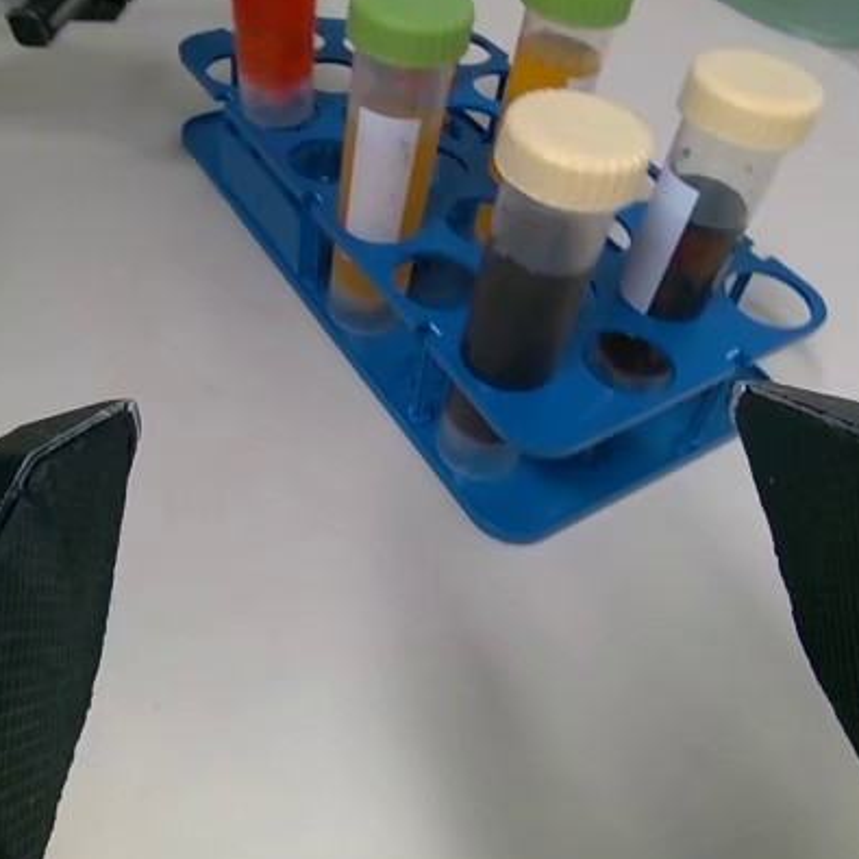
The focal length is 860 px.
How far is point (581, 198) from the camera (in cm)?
19.0
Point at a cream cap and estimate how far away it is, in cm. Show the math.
Pixel: (575, 151)
Endpoints: (503, 127), (645, 175)
Size in pixels = √((645 - 503)² + (175 - 127)²) = 150 px
Physical size ≈ 3.3 cm
Distance from the camera = focal length × physical size / size in pixels = 860 × 3.3 / 150 = 18.9 cm
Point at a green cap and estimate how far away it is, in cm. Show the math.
Pixel: (409, 20)
Endpoints: (348, 11), (471, 28)
Size in pixels = √((471 - 348)² + (28 - 11)²) = 124 px
Physical size ≈ 3.3 cm
Distance from the camera = focal length × physical size / size in pixels = 860 × 3.3 / 124 = 22.9 cm
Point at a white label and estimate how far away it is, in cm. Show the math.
Pixel: (670, 203)
Endpoints: (630, 304), (682, 179)
Size in pixels = √((682 - 630)² + (304 - 179)²) = 135 px
Physical size ≈ 4.2 cm
Distance from the camera = focal length × physical size / size in pixels = 860 × 4.2 / 135 = 26.8 cm
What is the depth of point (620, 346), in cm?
26.0
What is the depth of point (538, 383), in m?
0.233
